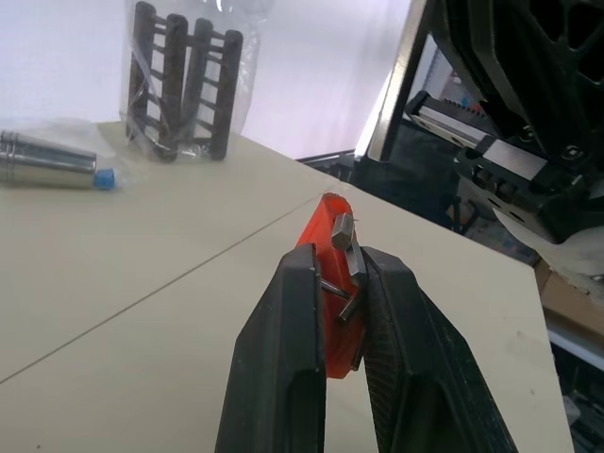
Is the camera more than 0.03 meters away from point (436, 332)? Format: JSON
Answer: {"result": true}
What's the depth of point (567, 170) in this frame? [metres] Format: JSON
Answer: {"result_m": 0.101}
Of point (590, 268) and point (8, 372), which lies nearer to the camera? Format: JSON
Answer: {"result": "point (590, 268)"}
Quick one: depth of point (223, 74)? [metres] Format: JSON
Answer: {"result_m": 0.532}
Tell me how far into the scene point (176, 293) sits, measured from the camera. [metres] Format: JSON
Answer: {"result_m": 0.319}
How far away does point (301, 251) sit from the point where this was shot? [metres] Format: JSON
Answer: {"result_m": 0.088}
